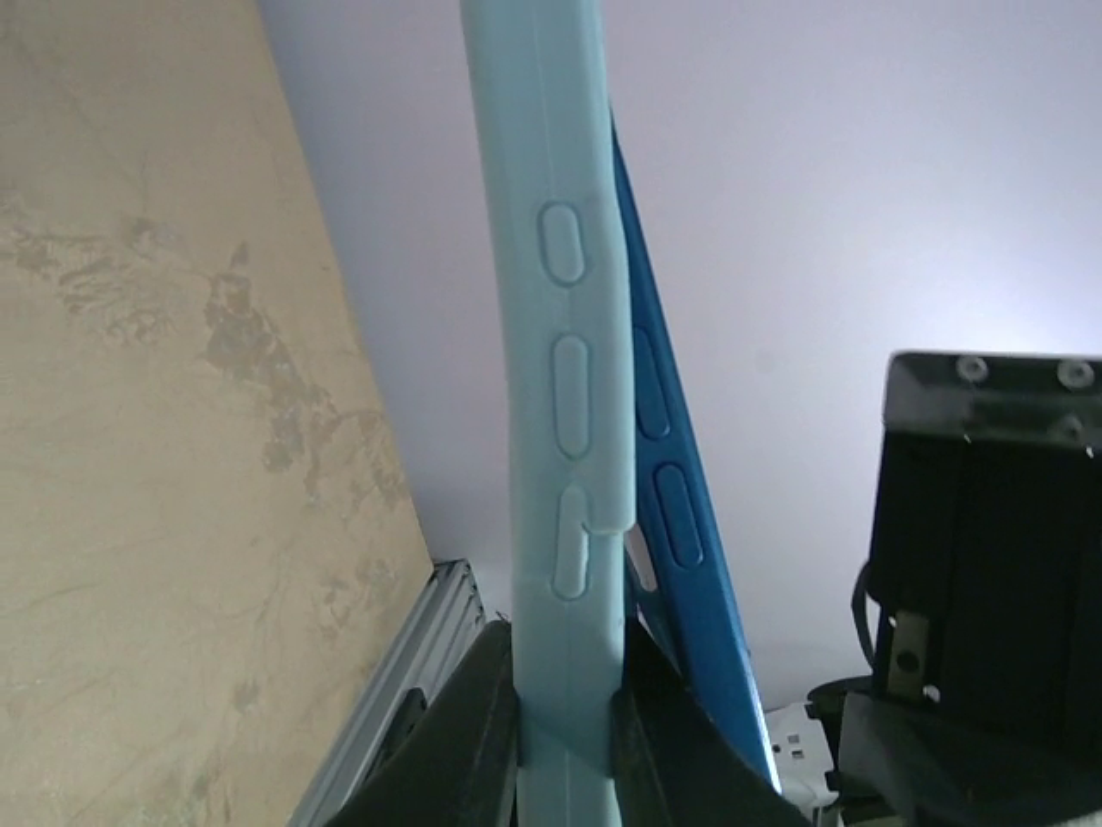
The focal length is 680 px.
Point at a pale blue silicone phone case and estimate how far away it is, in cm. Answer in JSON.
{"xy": [534, 50], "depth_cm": 6.0}
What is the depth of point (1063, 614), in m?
0.163
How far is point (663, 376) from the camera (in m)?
0.081
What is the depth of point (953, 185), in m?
0.648
